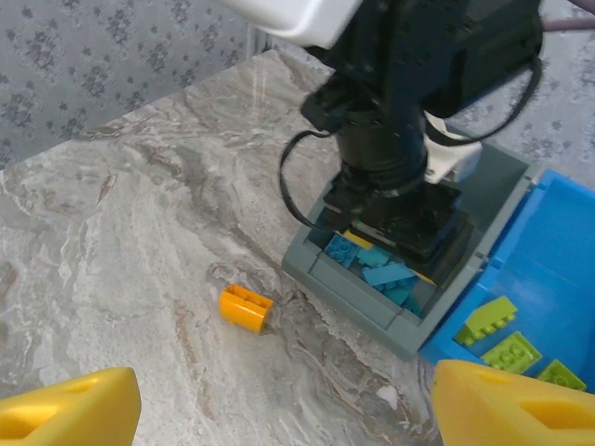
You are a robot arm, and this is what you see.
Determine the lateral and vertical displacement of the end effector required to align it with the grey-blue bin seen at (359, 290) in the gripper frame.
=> right: 73 mm and down: 127 mm
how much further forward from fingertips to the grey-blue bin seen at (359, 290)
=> 234 mm
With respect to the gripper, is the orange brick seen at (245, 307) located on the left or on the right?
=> left
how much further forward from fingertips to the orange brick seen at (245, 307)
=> 232 mm
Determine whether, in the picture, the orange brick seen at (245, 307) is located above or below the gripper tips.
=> above
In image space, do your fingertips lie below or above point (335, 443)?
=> above
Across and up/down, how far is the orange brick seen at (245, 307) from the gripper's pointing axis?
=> left: 34 mm and down: 144 mm
